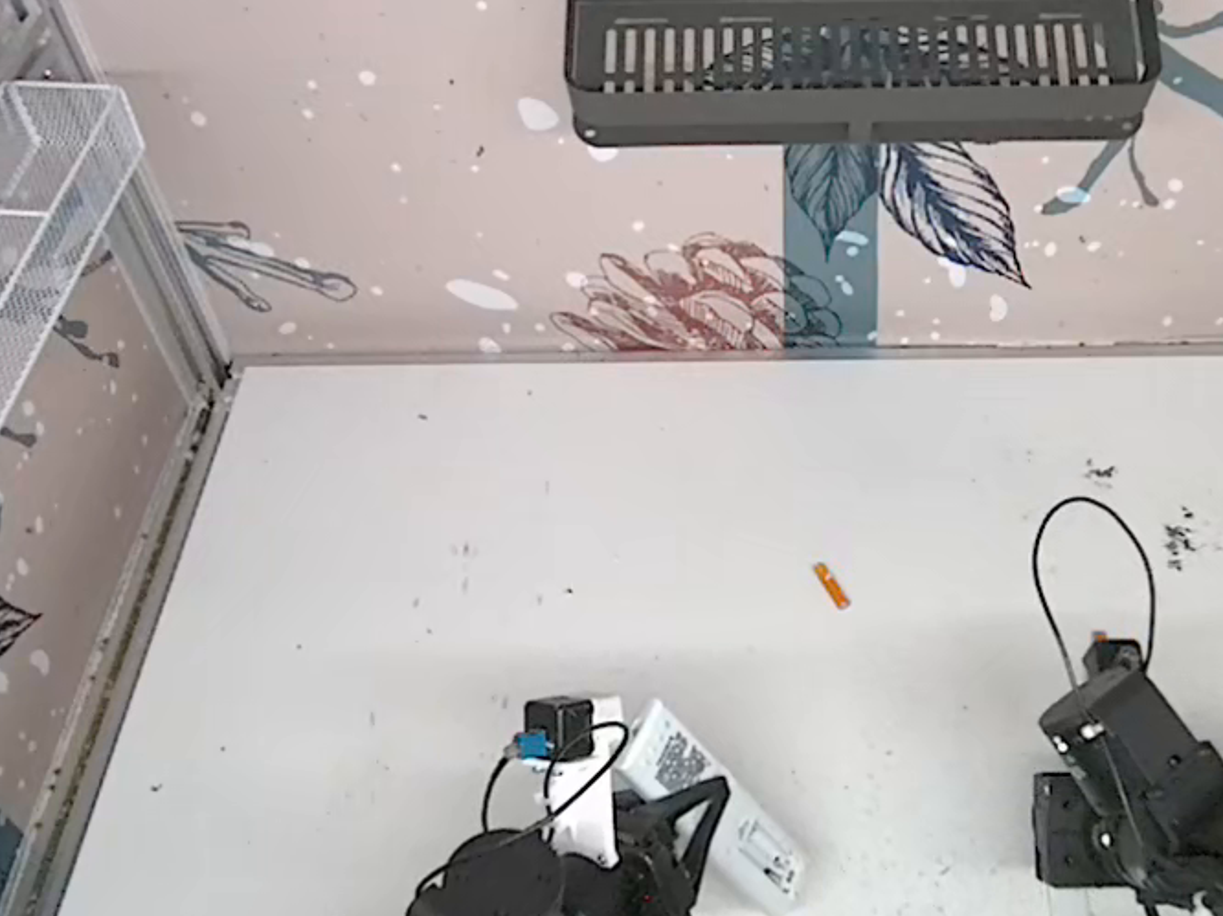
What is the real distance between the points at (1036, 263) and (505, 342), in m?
0.512
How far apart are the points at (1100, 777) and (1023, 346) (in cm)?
64.7
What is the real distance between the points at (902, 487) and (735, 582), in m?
0.173
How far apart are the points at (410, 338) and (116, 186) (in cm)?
37.5
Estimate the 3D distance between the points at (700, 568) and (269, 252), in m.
0.502
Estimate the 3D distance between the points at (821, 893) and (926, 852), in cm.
7.9
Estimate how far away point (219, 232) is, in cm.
119.6
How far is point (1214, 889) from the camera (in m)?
0.629
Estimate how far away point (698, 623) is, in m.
1.063
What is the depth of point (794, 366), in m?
1.299
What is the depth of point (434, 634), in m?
1.066
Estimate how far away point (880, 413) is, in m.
1.218
